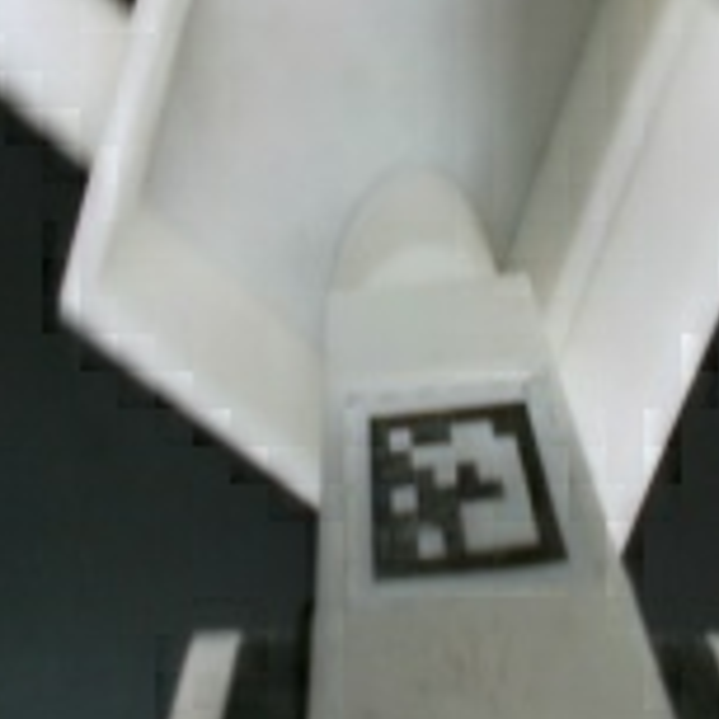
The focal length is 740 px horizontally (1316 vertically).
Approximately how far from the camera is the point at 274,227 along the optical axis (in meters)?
0.143

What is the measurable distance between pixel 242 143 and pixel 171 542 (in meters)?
0.051

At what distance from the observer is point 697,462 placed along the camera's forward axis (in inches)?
6.14

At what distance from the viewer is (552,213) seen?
12.8cm

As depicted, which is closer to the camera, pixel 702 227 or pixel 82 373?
pixel 702 227

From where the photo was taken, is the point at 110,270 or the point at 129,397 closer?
the point at 110,270

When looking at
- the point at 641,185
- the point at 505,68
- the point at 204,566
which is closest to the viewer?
the point at 641,185

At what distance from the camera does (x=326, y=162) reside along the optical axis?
140 mm

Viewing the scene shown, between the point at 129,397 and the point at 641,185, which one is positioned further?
the point at 129,397

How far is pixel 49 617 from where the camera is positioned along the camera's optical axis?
6.45 inches

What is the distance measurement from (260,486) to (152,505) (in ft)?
0.072

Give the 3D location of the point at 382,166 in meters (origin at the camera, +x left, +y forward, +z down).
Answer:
(-0.004, 0.140, -0.021)

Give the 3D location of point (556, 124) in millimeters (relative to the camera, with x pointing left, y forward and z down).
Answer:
(-37, 137, -25)

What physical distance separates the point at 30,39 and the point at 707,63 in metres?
0.105

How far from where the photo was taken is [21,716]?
16.9 cm

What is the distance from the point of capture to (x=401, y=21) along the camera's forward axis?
0.439 feet

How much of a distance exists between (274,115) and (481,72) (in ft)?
0.127

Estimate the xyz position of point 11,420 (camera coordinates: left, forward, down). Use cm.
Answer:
(6.8, 15.4, 0.6)

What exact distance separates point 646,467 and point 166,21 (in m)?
0.087

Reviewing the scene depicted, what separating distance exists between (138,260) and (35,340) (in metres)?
0.033

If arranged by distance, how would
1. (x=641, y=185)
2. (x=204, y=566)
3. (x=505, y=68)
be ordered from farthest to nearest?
1. (x=204, y=566)
2. (x=505, y=68)
3. (x=641, y=185)

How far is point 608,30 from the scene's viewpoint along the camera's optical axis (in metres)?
0.126

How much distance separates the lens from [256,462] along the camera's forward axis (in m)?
0.156
